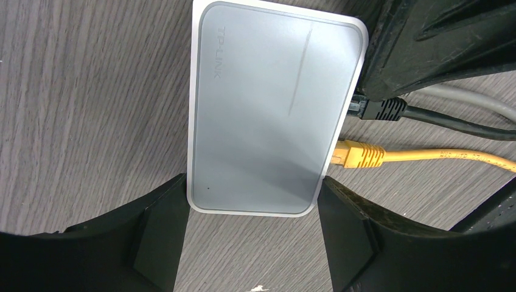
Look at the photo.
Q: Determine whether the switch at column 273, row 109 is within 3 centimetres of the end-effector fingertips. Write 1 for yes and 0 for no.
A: 0
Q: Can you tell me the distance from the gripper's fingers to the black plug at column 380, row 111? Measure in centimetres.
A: Around 7.6 centimetres.
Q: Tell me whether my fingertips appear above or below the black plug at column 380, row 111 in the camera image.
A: Below.
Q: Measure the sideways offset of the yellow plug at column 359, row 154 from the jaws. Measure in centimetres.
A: Right: 5.7 centimetres.
